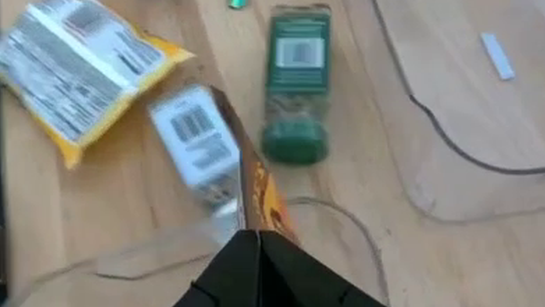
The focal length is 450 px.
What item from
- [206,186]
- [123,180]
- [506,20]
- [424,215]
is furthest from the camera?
[506,20]

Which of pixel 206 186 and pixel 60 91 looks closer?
pixel 206 186

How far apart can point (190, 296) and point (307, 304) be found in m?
0.018

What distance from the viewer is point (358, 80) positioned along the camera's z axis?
13.53 inches

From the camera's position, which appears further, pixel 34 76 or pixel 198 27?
pixel 198 27

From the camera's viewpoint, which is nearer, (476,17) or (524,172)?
(524,172)

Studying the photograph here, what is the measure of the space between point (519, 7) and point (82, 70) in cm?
32.6

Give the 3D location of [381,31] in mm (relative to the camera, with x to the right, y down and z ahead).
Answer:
(81, -93, 360)

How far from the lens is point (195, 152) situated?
27.9 cm

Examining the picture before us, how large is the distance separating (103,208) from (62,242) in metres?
0.038

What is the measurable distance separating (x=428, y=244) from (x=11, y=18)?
1.319 feet

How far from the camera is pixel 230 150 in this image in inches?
10.98

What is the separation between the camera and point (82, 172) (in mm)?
326

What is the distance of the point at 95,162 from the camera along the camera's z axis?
329 millimetres

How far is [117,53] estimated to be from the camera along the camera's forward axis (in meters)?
0.331

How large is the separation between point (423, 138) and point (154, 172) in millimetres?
189

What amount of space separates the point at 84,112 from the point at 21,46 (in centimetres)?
7.6

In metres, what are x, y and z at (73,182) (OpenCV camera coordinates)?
(-0.151, 0.022, 0.323)

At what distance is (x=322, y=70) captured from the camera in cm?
29.9

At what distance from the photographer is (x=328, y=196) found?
307 millimetres

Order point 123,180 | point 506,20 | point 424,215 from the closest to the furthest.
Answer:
point 424,215 → point 123,180 → point 506,20

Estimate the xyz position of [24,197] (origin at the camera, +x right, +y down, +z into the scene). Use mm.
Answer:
(-190, 33, 320)

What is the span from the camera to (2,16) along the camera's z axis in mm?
400
